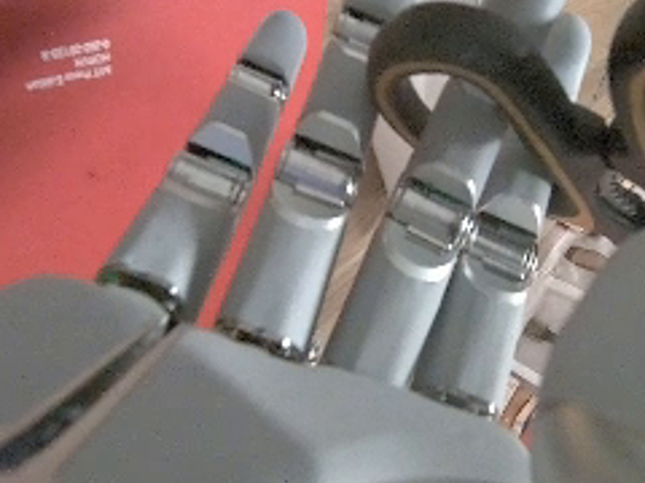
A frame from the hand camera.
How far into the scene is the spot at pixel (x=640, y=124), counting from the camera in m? 0.086
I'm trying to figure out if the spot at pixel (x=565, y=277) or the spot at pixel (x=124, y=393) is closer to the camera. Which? spot at pixel (x=124, y=393)
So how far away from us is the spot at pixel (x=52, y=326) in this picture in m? 0.080
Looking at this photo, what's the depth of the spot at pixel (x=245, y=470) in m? 0.066
